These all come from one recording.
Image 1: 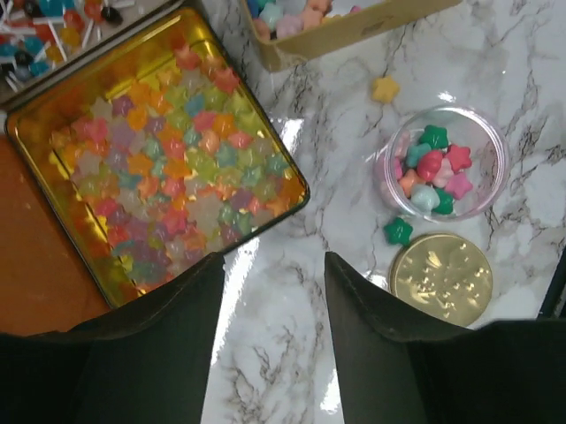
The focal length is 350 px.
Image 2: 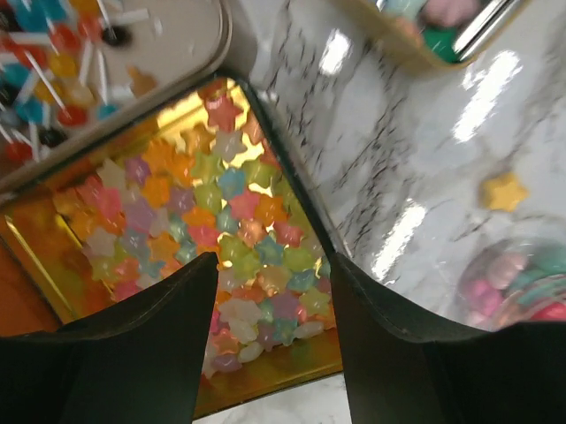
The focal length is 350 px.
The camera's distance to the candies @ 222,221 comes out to 22.4 cm.
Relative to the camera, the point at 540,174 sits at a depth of 20.1 cm.
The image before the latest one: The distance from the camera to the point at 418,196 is 27.0 cm.
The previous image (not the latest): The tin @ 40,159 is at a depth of 27.2 cm.
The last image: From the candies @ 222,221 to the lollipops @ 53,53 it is 14.4 cm.
